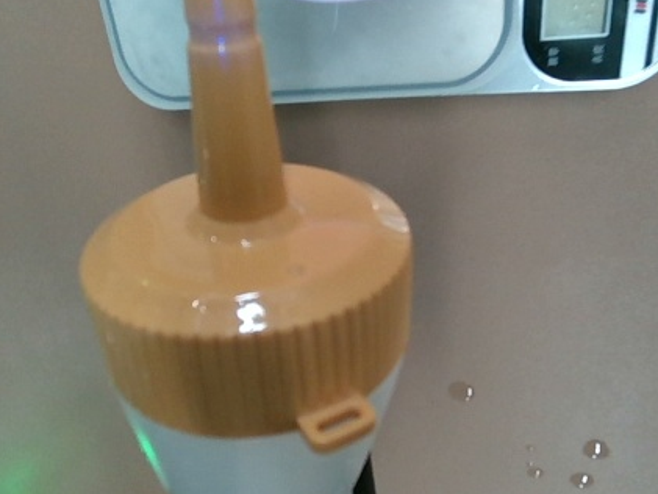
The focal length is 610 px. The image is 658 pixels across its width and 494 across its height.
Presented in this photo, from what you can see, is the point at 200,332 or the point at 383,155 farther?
the point at 383,155

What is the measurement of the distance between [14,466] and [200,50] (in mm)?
451

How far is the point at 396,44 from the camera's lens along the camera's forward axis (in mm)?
204

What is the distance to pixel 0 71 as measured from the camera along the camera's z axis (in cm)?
28.4

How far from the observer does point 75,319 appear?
34.8cm

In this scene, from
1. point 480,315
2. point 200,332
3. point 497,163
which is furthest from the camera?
point 480,315

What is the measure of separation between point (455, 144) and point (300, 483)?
189 millimetres

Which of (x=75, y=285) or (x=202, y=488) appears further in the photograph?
(x=75, y=285)

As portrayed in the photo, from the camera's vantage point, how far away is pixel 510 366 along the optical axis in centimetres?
29.4

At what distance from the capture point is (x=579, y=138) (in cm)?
23.8

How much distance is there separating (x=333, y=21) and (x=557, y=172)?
0.110 m

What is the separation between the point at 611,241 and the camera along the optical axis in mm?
254

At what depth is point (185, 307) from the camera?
74 mm

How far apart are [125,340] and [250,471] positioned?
1.03 inches

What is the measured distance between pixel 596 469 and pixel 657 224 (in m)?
0.141

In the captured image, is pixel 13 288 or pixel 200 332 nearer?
pixel 200 332

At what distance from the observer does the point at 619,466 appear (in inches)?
12.07

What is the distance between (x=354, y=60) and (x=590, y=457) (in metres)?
0.236

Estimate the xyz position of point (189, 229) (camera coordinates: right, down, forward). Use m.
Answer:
(-0.020, -0.003, 0.086)

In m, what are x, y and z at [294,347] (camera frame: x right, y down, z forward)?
(-0.004, 0.012, 0.073)

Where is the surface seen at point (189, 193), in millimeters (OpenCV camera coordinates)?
(-21, -8, 93)

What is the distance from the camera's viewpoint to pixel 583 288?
267 mm

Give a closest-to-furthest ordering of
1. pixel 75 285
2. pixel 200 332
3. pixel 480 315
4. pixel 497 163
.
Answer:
1. pixel 200 332
2. pixel 497 163
3. pixel 480 315
4. pixel 75 285
